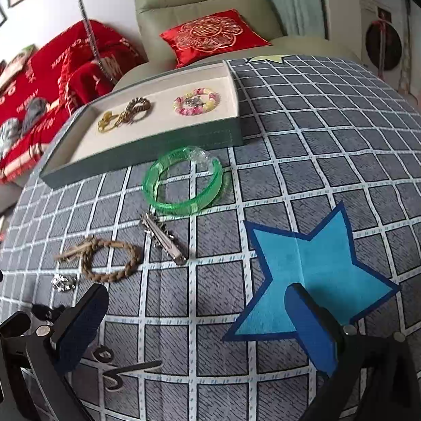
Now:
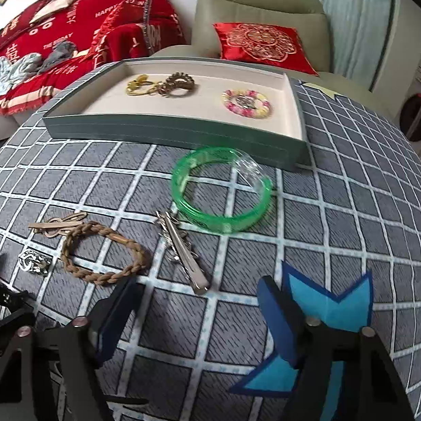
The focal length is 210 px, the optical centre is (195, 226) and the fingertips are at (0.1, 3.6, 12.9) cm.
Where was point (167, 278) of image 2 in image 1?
[156, 260]
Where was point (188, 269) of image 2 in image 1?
[167, 250]
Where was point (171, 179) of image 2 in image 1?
[144, 189]
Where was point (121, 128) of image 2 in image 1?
[103, 163]
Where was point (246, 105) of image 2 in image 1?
[195, 104]
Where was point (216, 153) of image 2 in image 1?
[173, 155]
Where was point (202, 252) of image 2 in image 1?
[178, 234]
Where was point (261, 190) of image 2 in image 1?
[213, 171]
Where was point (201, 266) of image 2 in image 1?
[178, 244]
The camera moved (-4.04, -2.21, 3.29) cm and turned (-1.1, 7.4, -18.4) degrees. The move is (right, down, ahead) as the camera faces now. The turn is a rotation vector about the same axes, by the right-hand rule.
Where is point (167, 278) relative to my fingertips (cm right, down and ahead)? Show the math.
Same point in image 1: (156, 260)
Lens distortion: small
Without the rotation = (156, 260) rotated by (1.1, -7.4, 18.4) degrees = (119, 238)
Parallax in x = 119 - 167 = -48 px
Pixels from centre = 119 - 195 = -76 px
Depth = (focal length * move right - pixels from centre * move ahead) / parallax = (210 * (-4.04) - (-76) * 3.29) / (-48) = (-848.4 - (-250.04)) / (-48) = -598.36 / (-48) = 12.5 cm
Right of the camera = (x - centre x) * depth / focal length = (167 - 195) * 12.5 / 210 = -1.7 cm
Down from the camera = (y - centre y) * depth / focal length = (278 - 226) * 12.5 / 210 = 3.1 cm
Offset = (right, down, depth) - fingertips = (-1.7, 3.1, 12.5) - (0.1, 3.6, 12.9) = (-1.8, -0.5, -0.4) cm
Between the fingers? yes
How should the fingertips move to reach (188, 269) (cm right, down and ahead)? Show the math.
Same point in image 1: (167, 250)
Lens distortion: small
Without the rotation = (167, 250) rotated by (1.1, -7.4, 18.4) degrees = (134, 232)
Parallax in x = 134 - 188 = -54 px
Pixels from centre = 134 - 195 = -61 px
Depth = (focal length * move right - pixels from centre * move ahead) / parallax = (210 * (-4.04) - (-61) * 3.29) / (-54) = (-848.4 - (-200.69)) / (-54) = -647.71 / (-54) = 12.0 cm
Right of the camera = (x - centre x) * depth / focal length = (188 - 195) * 12.0 / 210 = -0.4 cm
Down from the camera = (y - centre y) * depth / focal length = (269 - 226) * 12.0 / 210 = 2.5 cm
Offset = (right, down, depth) - fingertips = (-0.4, 2.5, 12.0) - (0.1, 3.6, 12.9) = (-0.5, -1.1, -0.9) cm
Between the fingers? maybe
